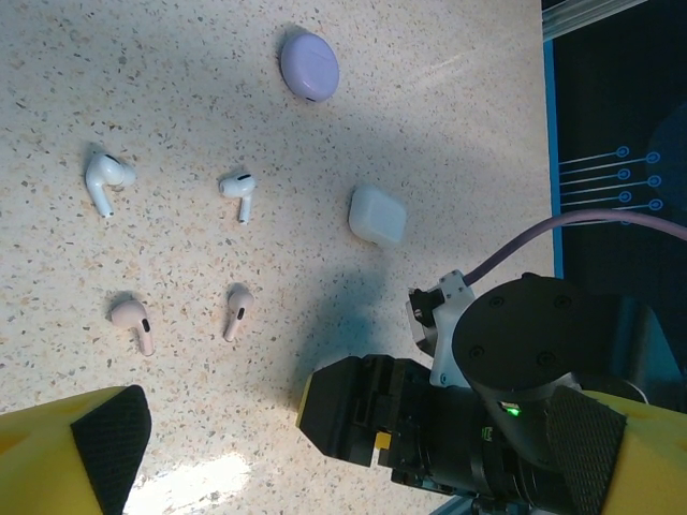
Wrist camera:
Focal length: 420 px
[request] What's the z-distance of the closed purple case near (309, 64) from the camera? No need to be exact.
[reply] About 30 cm.
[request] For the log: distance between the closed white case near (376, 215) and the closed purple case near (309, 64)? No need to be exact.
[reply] About 12 cm.
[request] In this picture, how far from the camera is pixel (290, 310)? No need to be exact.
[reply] About 30 cm.
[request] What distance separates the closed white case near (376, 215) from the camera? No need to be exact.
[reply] About 34 cm.
